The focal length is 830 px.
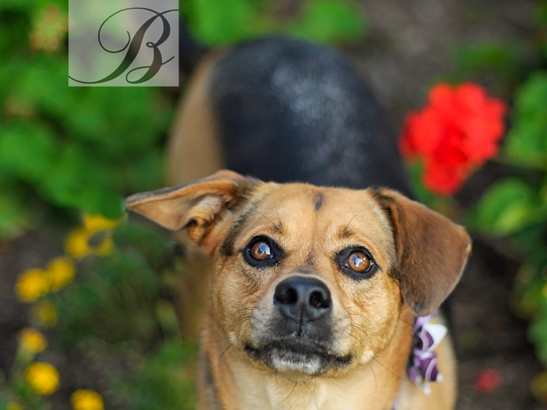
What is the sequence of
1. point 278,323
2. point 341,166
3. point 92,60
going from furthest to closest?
point 92,60 → point 341,166 → point 278,323

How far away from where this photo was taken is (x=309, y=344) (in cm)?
250

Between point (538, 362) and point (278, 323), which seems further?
point (538, 362)

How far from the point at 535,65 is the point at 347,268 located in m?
2.37

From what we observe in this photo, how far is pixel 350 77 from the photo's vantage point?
4057 mm

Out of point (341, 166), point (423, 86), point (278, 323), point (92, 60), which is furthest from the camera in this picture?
point (423, 86)

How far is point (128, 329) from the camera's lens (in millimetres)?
4131

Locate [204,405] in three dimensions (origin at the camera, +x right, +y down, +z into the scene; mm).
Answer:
(-252, 729, 2999)

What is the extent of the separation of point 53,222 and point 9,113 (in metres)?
0.69

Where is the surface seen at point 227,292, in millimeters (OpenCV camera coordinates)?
(-151, 285, 2708)

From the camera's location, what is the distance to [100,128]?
4.22m

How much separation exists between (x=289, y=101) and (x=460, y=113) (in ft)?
2.49

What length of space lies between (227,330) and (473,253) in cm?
239

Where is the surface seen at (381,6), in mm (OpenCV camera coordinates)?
(733, -1364, 5803)

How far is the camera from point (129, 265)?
4.17 meters

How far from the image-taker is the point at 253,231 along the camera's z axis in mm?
2730

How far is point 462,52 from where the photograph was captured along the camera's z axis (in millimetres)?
4803

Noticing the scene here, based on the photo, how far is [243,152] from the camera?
374 centimetres

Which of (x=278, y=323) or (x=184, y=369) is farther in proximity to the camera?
(x=184, y=369)

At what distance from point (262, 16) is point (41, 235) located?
2033mm

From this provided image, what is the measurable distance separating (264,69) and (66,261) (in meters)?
1.43

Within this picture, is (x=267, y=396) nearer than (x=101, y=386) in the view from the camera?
Yes

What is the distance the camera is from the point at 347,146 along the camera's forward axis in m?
3.67
